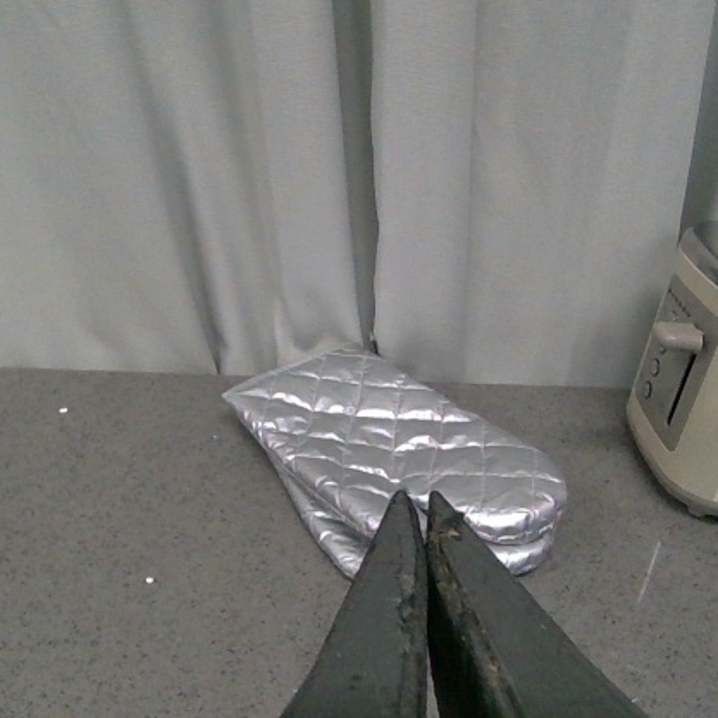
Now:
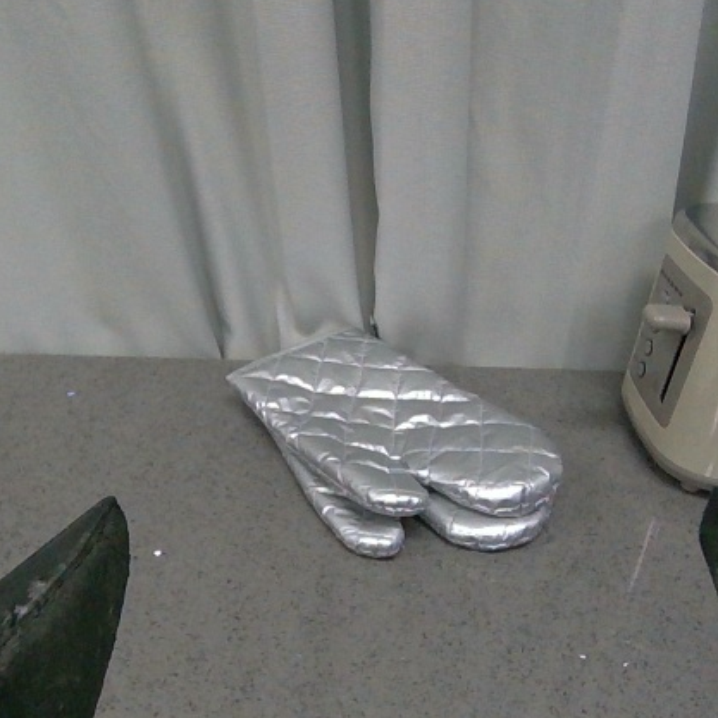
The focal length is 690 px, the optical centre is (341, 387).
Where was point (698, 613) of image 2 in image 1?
[707, 647]
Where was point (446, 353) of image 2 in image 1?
[447, 370]
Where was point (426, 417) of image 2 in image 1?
[426, 438]
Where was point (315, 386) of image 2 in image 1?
[313, 405]
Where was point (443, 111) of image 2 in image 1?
[445, 125]
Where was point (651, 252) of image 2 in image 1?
[658, 269]
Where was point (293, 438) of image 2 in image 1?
[290, 460]
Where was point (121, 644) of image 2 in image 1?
[110, 679]
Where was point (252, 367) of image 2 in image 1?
[248, 385]
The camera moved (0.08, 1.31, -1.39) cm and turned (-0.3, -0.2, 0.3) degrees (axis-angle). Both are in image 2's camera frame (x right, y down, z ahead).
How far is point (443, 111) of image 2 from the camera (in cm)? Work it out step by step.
Match in image 1: (445, 125)
Lens distortion: small
Corrected for the turn = (445, 125) rotated by (0.3, 0.2, -0.3) degrees = (446, 120)
Shift in y = 120 - 111 = 9 px, too small to triangulate
Depth by eye ~ 53.8 cm
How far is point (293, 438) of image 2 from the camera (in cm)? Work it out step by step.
Match in image 1: (290, 460)
Lens distortion: small
Corrected for the turn = (290, 460) rotated by (0.3, 0.2, -0.3) degrees = (293, 457)
Shift in y = 457 - 438 = 19 px
Pixels from centre = 457 - 387 = 70 px
Depth = (focal length * move down - pixels from centre * move ahead) / shift = (690 * 1.31 - 70 * (-1.39)) / 19 = (903.9 - (-97.3)) / 19 = 1001.2 / 19 = 52.7 cm
